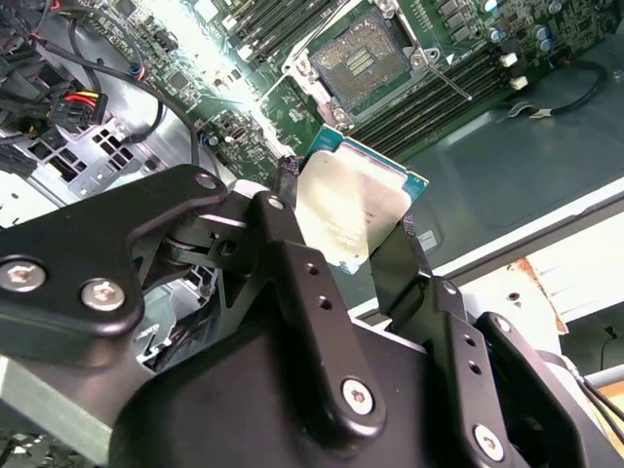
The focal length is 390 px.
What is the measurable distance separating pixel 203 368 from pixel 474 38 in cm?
30.1

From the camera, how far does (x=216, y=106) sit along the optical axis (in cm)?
31.2

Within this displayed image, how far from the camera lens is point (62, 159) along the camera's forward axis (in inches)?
10.89

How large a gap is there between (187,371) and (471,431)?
51 mm

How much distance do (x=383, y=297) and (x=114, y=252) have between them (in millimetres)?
97

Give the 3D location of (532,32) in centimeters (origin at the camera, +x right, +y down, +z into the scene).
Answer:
(15.9, -14.3, 27.3)

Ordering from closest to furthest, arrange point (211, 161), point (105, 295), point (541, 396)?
1. point (105, 295)
2. point (541, 396)
3. point (211, 161)

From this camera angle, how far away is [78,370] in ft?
0.20

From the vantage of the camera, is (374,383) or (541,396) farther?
(541,396)

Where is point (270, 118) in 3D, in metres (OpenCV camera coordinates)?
(-0.033, -0.093, 0.317)

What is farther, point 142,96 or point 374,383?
point 142,96

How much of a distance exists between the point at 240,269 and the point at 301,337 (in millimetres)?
46

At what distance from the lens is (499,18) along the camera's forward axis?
0.882 feet

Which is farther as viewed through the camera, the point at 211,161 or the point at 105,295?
the point at 211,161

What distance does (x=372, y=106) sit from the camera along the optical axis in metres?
0.31

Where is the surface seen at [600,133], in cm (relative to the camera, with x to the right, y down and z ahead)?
(16.7, -5.7, 22.0)

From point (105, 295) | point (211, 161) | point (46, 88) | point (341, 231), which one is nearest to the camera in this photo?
point (105, 295)

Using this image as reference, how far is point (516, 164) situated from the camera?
0.814ft

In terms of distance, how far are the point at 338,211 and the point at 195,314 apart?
0.784 feet

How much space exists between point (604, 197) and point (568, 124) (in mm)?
85

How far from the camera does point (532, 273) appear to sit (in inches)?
16.46

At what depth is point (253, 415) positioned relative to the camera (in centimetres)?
5.9

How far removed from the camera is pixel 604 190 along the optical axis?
179 mm
